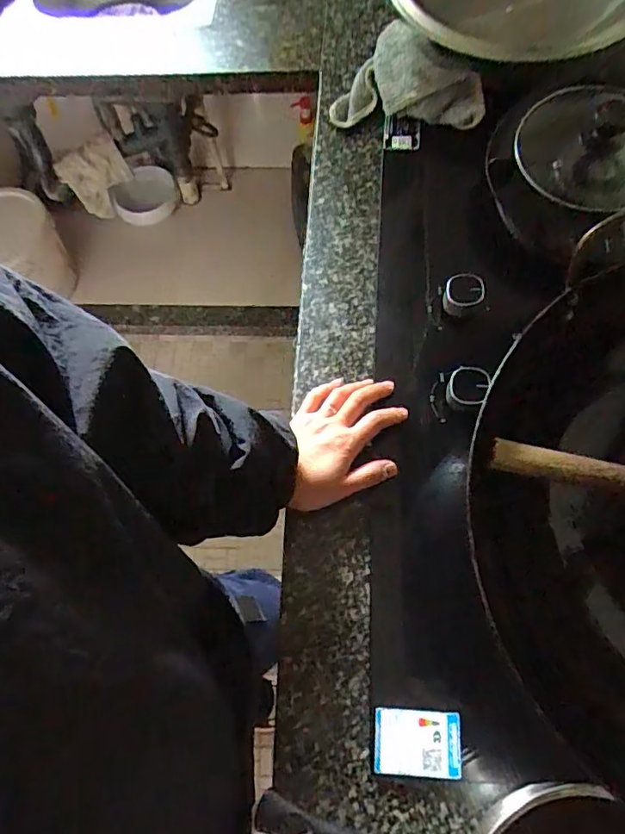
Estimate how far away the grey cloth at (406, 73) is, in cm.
71.2
